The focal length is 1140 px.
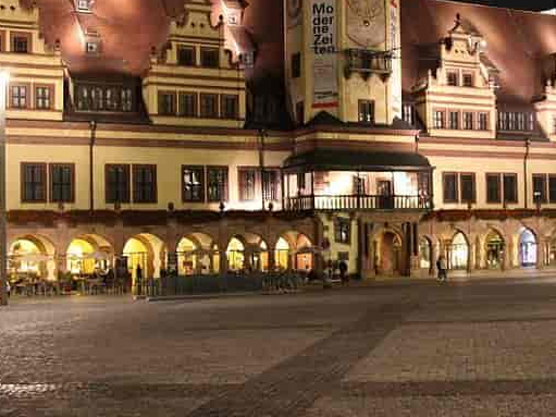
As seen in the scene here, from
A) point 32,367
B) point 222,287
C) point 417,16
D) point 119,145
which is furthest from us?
point 417,16

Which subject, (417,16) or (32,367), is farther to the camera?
(417,16)

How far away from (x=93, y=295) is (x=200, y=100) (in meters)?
14.7

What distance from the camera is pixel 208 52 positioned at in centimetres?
6151

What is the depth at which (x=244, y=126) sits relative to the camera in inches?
2451

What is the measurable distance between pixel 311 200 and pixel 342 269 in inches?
165

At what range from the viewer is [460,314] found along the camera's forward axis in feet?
103

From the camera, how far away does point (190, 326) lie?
30105 millimetres

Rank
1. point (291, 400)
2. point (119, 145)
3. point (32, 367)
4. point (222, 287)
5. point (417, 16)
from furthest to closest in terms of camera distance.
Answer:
1. point (417, 16)
2. point (119, 145)
3. point (222, 287)
4. point (32, 367)
5. point (291, 400)

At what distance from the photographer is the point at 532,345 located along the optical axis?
21.9 metres

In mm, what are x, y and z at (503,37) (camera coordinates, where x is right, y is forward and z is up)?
(15042, 74961, 11396)

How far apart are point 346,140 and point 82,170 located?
14.3 m

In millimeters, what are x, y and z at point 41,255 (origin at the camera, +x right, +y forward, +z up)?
(-11150, 55324, -2173)

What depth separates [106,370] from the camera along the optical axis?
2010 centimetres

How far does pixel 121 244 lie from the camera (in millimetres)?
58233

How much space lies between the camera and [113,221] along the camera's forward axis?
2269 inches

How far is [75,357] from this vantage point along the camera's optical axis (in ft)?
74.0

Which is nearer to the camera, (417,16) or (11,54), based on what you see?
(11,54)

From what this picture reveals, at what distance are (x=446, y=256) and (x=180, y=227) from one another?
57.1 feet

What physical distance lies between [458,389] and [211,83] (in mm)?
46044

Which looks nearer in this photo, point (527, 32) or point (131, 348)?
point (131, 348)

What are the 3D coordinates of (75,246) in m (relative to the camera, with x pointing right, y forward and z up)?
(-10.06, 58.11, -1.86)

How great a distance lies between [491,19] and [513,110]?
25.2 feet
